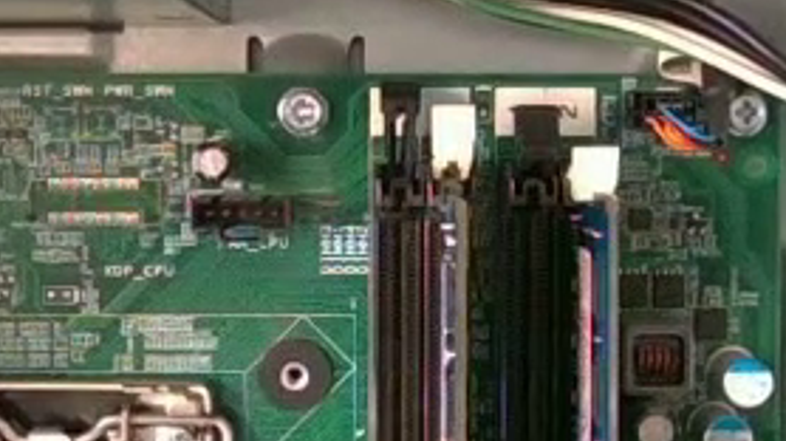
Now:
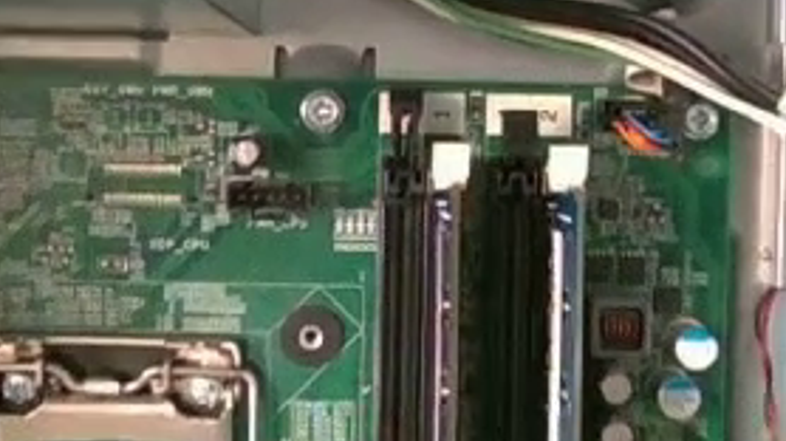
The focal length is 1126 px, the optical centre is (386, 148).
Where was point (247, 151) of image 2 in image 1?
[214, 160]
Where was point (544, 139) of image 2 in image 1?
[565, 140]
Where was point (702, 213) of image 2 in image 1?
[750, 222]
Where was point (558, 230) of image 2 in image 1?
[584, 246]
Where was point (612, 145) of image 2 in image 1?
[644, 144]
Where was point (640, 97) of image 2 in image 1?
[676, 88]
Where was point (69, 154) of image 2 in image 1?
[7, 167]
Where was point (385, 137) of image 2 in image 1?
[377, 140]
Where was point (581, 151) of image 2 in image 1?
[610, 152]
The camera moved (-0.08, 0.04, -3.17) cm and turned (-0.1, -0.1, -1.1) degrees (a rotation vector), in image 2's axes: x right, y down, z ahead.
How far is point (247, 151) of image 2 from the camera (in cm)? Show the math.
In image 1: (214, 160)
Lens distortion: small
With the camera's turn undone = (214, 160) rotated by (0.1, 0.1, 1.1) degrees = (216, 155)
Parallax in x = 216 - 247 = -31 px
Pixels from centre = 216 - 386 = -170 px
Depth = (focal length · move right - pixels from centre · move ahead) / parallax = (1126 · (-0.08) - (-170) · (-3.17)) / (-31) = (-90.08 - 538.9) / (-31) = -628.98 / (-31) = 20.3 cm
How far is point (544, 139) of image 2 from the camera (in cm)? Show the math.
In image 1: (565, 140)
Lens distortion: small
With the camera's turn undone = (565, 140) rotated by (0.1, 0.1, 1.1) degrees = (567, 141)
Parallax in x = 567 - 544 = 23 px
Pixels from centre = 567 - 386 = 181 px
Depth = (focal length · move right - pixels from centre · move ahead) / parallax = (1126 · (-0.08) - 181 · (-3.17)) / 23 = (-90.08 - (-573.77)) / 23 = 483.69 / 23 = 21.0 cm
